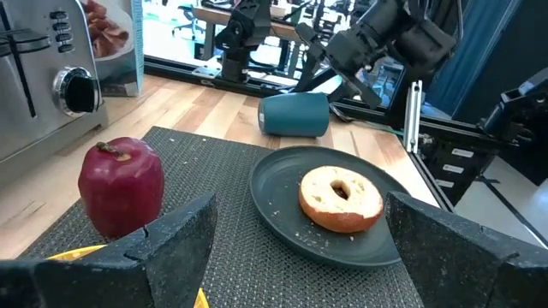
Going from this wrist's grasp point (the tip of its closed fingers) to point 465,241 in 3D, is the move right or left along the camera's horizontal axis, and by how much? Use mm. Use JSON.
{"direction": "right", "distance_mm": 36}

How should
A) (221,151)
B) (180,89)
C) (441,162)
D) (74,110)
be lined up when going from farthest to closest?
1. (441,162)
2. (180,89)
3. (221,151)
4. (74,110)

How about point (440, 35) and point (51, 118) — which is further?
point (440, 35)

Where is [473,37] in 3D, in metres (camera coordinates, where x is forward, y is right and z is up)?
(3.030, 2.180, 1.323)

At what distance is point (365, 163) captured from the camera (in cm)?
37.9

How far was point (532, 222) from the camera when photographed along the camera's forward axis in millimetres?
1955

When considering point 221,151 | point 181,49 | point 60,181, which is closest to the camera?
point 60,181

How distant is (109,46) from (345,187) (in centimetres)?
40.9

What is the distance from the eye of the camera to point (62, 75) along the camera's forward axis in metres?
0.29

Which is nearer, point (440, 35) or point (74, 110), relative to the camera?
point (74, 110)

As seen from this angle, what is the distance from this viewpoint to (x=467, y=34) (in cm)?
311.4

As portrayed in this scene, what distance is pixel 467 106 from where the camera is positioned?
2.99 m

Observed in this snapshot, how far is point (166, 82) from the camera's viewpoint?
0.57m

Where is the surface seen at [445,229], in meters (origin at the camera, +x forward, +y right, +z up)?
(0.074, 0.045, -0.020)

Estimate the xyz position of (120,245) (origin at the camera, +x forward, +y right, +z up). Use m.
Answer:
(0.064, -0.036, -0.021)

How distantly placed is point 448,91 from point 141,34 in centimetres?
373.5

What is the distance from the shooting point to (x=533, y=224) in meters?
1.94

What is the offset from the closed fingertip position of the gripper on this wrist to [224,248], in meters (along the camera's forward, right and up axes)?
(0.145, -0.058, -0.065)

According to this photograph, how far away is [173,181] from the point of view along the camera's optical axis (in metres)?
0.32

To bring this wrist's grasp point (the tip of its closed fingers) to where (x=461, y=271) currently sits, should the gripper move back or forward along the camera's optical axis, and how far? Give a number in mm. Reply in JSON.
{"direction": "back", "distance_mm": 41}

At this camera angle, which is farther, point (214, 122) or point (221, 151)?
point (214, 122)

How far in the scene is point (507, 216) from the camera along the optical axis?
195.7cm

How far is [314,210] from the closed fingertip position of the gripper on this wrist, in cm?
17.9

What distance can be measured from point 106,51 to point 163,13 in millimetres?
3766

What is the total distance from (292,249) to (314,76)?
317 mm

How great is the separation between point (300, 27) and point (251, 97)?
0.634ft

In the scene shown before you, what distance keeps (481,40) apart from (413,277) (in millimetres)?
3776
